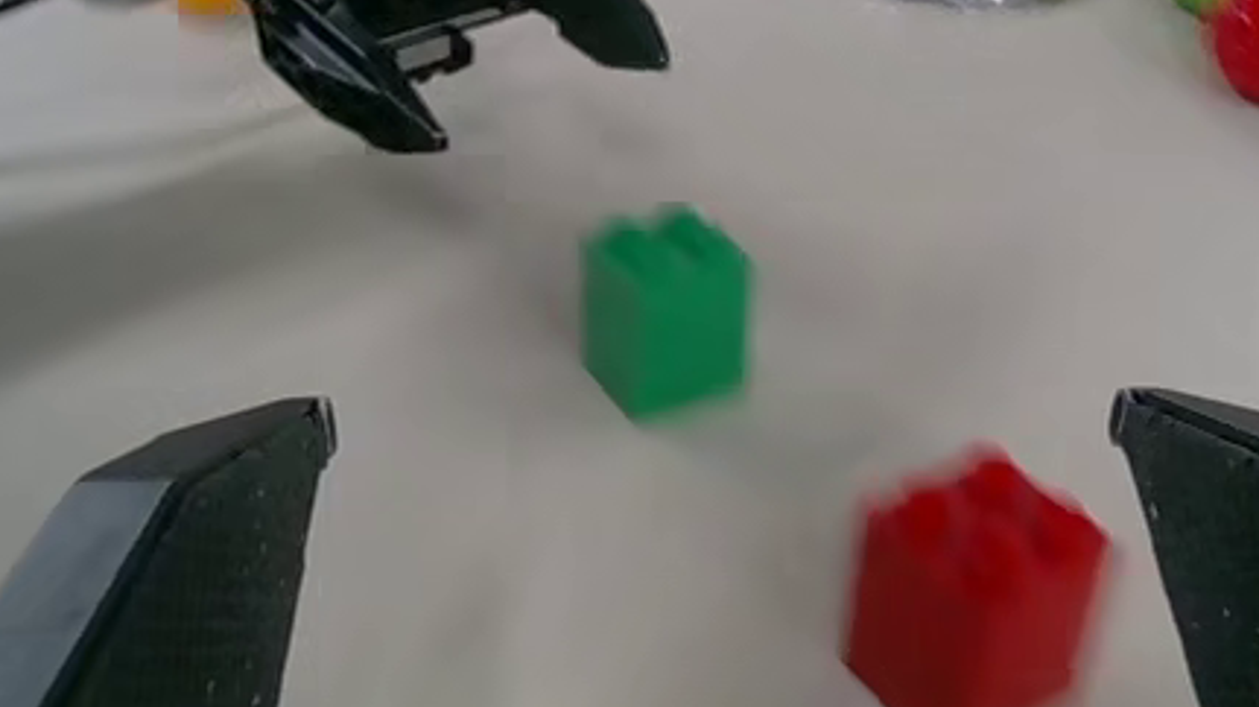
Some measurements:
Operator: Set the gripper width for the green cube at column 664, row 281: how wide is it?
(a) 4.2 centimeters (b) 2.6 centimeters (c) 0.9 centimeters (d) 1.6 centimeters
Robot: (a) 4.2 centimeters
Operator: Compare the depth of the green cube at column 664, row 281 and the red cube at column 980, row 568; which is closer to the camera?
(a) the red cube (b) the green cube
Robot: (a) the red cube
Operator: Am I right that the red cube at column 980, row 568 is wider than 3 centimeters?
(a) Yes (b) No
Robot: (a) Yes
